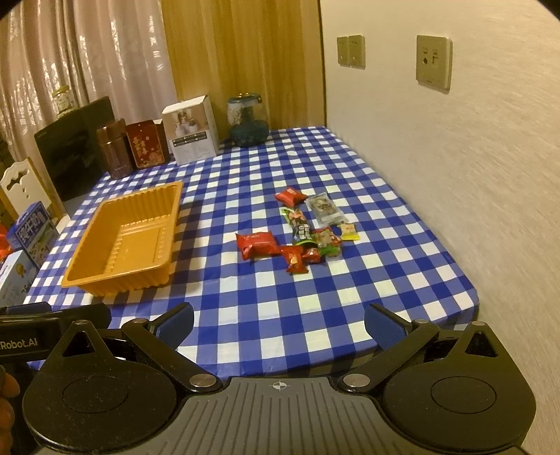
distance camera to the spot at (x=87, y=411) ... 0.04 metres
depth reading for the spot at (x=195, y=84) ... 0.72 metres
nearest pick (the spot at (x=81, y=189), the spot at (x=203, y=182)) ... the spot at (x=203, y=182)
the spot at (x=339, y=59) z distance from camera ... 0.61 metres
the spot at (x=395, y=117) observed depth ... 0.45 metres
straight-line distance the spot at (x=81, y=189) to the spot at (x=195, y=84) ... 0.71 metres
